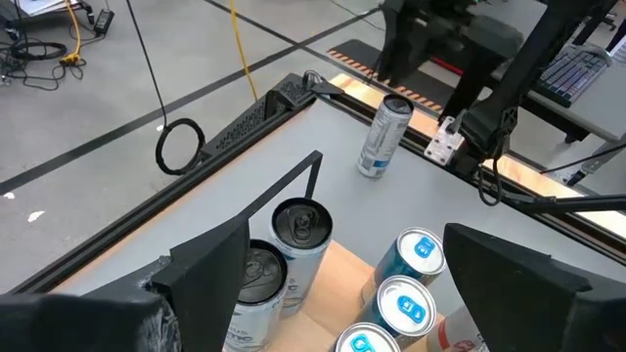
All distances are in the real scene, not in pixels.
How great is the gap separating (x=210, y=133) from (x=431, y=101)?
1711 millimetres

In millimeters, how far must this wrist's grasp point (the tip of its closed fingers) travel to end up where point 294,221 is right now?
176

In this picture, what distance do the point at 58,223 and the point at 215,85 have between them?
1.248 metres

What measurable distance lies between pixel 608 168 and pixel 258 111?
263.8 cm

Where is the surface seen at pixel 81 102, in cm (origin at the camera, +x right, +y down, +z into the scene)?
(-135.8, -44.6, 181.8)

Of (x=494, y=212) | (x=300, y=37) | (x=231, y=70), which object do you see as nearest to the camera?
(x=494, y=212)

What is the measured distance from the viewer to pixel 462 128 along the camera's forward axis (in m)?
0.618

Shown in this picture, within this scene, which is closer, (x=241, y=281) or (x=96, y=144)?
(x=241, y=281)

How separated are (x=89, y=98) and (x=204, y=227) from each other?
6.182 ft

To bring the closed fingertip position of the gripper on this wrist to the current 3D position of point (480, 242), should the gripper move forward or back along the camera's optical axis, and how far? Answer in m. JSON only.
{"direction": "back", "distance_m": 0.025}

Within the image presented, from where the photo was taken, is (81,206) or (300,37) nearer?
(81,206)

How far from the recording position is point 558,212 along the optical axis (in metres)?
0.617

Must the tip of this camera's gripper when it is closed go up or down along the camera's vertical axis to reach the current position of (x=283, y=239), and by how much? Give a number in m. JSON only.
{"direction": "down", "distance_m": 0.032}

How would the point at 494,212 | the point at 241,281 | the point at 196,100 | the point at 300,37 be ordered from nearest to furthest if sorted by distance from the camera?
the point at 241,281
the point at 494,212
the point at 196,100
the point at 300,37

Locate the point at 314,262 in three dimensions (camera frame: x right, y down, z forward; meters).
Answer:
(-0.001, 0.077, 0.290)

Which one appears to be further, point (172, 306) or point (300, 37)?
point (300, 37)

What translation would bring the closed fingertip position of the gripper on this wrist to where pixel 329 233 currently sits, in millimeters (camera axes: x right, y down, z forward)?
(2, 29, 172)

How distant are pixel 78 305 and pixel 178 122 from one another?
150.6 centimetres

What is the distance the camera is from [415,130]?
728 mm

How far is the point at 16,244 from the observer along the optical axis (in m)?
1.209

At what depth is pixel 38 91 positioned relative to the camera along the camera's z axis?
180.6 cm

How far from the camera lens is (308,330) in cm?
37.5

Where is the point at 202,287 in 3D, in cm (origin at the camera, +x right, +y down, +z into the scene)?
(-2.6, 2.5, 7.3)

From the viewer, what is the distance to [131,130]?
1.735 m

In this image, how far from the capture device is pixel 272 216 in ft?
0.914

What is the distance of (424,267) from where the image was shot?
299mm

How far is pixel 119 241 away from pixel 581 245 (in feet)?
2.596
